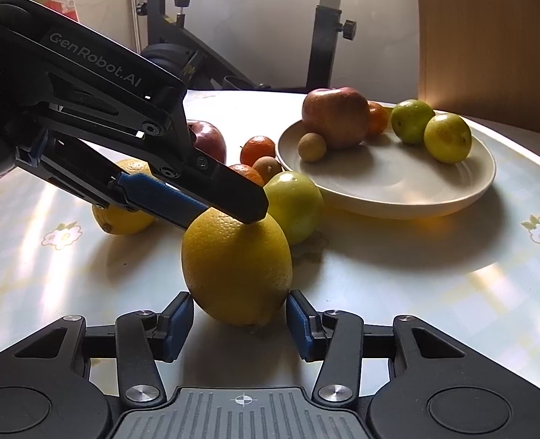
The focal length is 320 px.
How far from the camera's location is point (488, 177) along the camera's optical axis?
21.8 cm

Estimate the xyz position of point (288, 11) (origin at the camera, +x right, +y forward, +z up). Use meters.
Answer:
(0.081, 0.991, 0.727)

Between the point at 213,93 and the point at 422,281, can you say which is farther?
the point at 213,93

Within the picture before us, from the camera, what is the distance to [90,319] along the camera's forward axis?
0.176m

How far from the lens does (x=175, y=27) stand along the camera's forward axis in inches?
35.34

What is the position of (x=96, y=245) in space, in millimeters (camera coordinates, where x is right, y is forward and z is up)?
(-137, 235, -21)

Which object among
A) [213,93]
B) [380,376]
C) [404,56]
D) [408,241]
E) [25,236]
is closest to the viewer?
[380,376]

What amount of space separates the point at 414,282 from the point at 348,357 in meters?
0.123

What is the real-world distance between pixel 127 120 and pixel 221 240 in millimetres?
57

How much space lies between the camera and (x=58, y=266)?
0.218 meters

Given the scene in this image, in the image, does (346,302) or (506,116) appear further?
(506,116)

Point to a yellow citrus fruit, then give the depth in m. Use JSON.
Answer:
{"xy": [237, 269], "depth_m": 0.122}

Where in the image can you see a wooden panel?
[497,23]

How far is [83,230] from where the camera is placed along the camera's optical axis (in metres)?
0.255

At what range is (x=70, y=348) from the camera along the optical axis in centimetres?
6.5

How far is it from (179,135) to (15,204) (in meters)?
0.349

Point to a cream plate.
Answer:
(409, 199)

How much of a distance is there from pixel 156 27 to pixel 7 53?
107.8cm

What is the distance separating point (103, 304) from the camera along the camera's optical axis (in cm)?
18.5

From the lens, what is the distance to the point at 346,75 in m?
1.042

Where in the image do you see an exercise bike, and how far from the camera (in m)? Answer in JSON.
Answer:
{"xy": [176, 23], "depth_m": 0.894}
